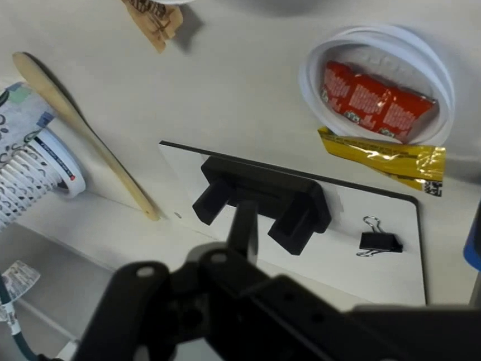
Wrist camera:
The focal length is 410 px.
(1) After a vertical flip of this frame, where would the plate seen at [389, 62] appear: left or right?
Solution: Right
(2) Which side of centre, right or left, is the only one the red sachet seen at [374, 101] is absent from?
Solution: Left
